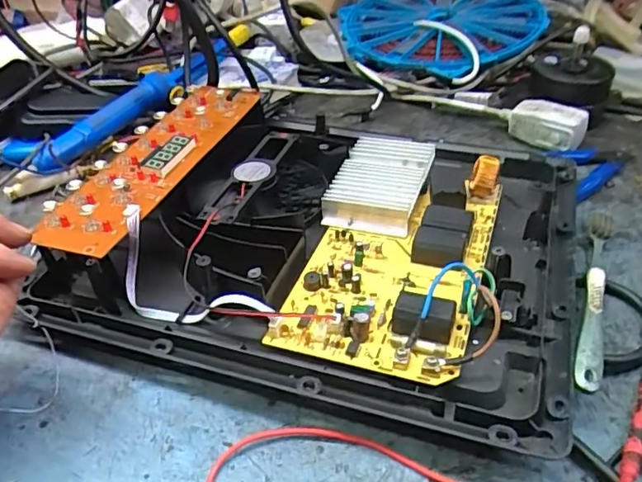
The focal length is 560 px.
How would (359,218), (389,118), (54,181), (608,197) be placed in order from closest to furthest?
(359,218) < (608,197) < (54,181) < (389,118)

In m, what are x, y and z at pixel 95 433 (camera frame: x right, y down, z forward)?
(-0.136, 0.116, 0.339)

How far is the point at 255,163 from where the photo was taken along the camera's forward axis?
485 millimetres

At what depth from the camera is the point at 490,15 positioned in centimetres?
67.3

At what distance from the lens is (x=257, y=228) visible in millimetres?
420

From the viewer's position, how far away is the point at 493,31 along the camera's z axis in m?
0.66

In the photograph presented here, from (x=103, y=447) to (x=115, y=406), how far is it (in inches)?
1.15

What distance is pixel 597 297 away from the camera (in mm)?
368

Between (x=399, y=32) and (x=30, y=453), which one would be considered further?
(x=399, y=32)

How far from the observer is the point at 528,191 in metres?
0.50

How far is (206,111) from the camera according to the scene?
0.53m

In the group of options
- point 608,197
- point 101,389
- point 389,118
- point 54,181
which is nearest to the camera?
point 101,389

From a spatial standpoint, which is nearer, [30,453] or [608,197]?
[30,453]

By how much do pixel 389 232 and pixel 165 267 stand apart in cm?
17.5

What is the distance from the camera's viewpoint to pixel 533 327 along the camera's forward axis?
0.35 metres

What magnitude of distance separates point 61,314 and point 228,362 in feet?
0.45

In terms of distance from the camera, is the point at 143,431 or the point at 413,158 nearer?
the point at 143,431

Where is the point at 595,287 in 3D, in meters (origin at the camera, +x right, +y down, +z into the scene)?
(0.185, 0.031, 0.379)

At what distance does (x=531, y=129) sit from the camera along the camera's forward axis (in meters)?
0.55

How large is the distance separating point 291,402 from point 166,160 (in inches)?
8.80

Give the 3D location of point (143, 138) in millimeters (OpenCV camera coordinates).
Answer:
(-153, -89, 485)

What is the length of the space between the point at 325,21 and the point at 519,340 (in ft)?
1.80
